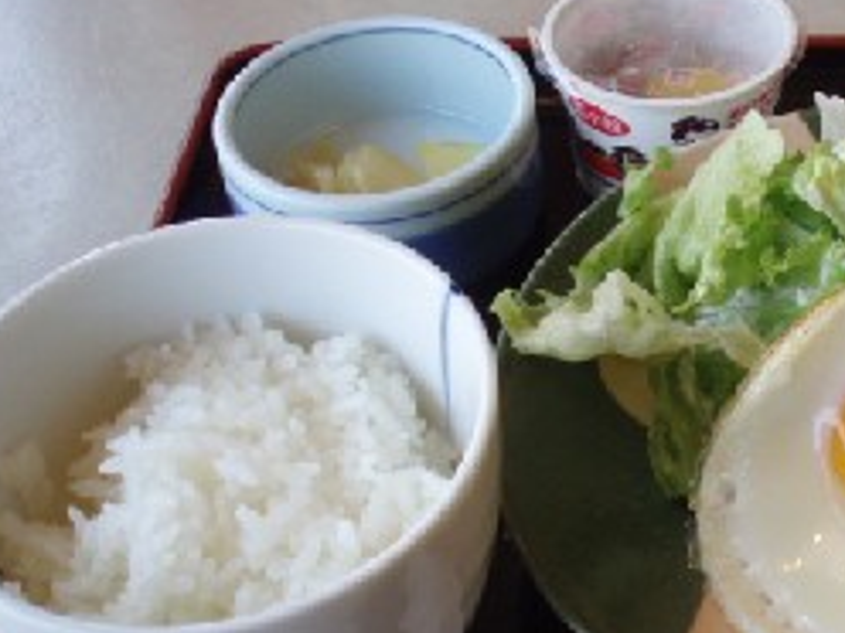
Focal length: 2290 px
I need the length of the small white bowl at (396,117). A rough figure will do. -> Around 83 mm, longest side.
